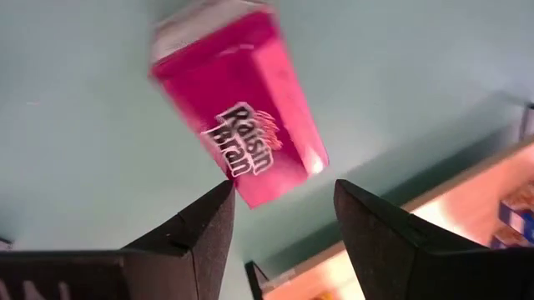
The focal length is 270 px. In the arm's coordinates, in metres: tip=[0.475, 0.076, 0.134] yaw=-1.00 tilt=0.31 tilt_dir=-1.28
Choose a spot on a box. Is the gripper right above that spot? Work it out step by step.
Box: pixel (223, 73)
Where the gripper would land: (287, 186)
Offset right in the picture ≈ -0.025 m
Offset up in the picture ≈ 0.048 m
Picture right, in the arm's axes = (cos(yaw), sin(yaw)) = (cos(-1.00), sin(-1.00)) = (0.540, -0.841)
Picture up, in the arm's axes = (-sin(yaw), cos(yaw)) = (0.841, 0.540)
Move = offset right × picture right + offset up × picture up = -0.025 × (0.540, -0.841) + 0.048 × (0.841, 0.540) = (0.027, 0.047) m
New position = tip + move = (0.475, 0.076) + (0.027, 0.047) = (0.502, 0.123) m
Length of the move = √(0.027² + 0.047²) = 0.054 m
Lined up (within 0.02 m)? 0.054 ≥ 0.02, so no
